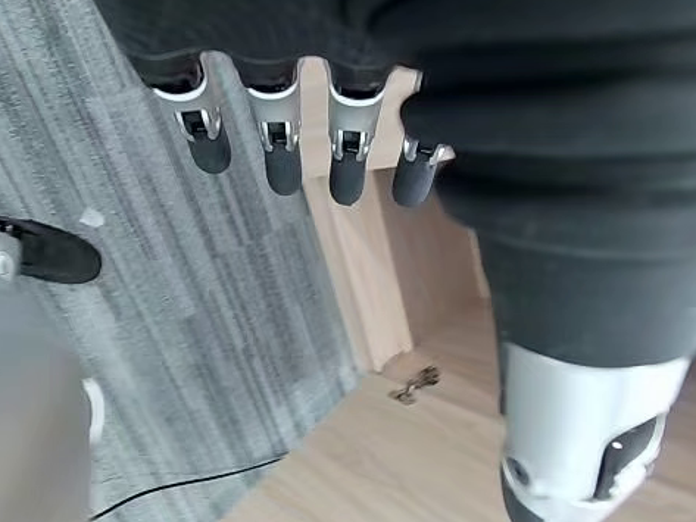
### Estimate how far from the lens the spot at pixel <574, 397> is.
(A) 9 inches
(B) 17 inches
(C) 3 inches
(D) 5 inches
(C)

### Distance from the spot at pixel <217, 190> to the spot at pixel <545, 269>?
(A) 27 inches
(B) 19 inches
(A)

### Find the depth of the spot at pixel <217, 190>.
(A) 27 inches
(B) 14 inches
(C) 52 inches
(A)

